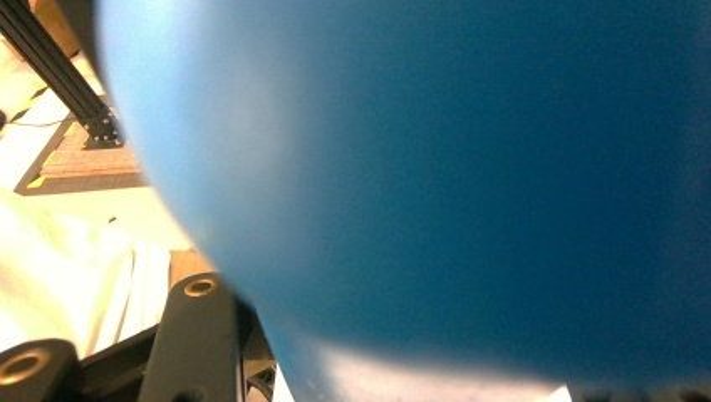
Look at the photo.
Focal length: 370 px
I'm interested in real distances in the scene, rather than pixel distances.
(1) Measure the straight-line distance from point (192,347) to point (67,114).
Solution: 203.7 centimeters
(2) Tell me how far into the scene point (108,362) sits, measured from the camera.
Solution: 7.1 centimeters
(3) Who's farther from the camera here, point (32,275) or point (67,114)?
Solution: point (67,114)
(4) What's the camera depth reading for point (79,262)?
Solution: 34.6 centimeters
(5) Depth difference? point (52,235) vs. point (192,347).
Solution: 27.9 centimeters
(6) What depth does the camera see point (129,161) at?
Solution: 139.9 centimeters
